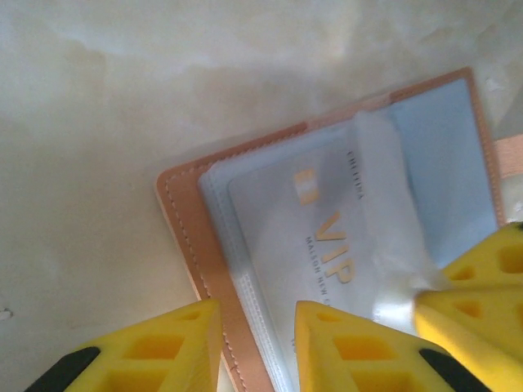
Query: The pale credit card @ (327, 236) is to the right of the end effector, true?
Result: Yes
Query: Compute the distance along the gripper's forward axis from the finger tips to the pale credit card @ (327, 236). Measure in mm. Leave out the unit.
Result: 33
